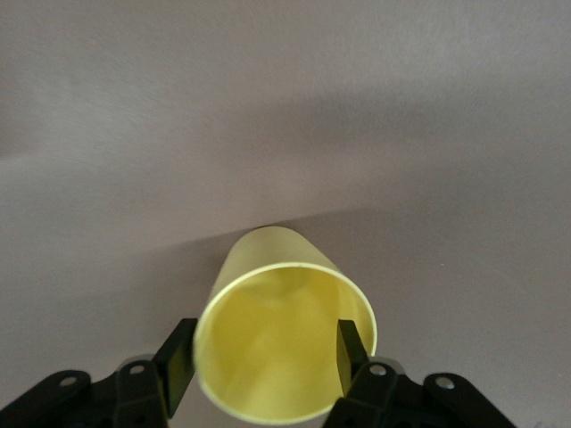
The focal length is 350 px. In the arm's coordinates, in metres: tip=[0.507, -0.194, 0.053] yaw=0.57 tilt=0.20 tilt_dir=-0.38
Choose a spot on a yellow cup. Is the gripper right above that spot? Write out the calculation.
Yellow cup: at (266, 333)
Going straight down, the gripper lands at: (261, 297)
Gap right in the image: about 0.001 m
Gap up in the image: about -0.009 m
Image right, in the arm's axes = (cos(yaw), sin(yaw)) = (cos(0.57), sin(0.57)) = (0.842, 0.540)
Image up, in the arm's axes = (-sin(yaw), cos(yaw)) = (-0.540, 0.842)
Move = gap right * image right + gap up * image up = 0.001 * (0.842, 0.540) + (-0.009) * (-0.540, 0.842) = (0.006, -0.007) m
Target = tip + move = (0.507, -0.194) + (0.006, -0.007) = (0.513, -0.201) m
Length of the move = sqrt(0.006^2 + (-0.007)^2) = 0.009 m
Lined up (within 0.02 m)? 0.009 < 0.02, so yes
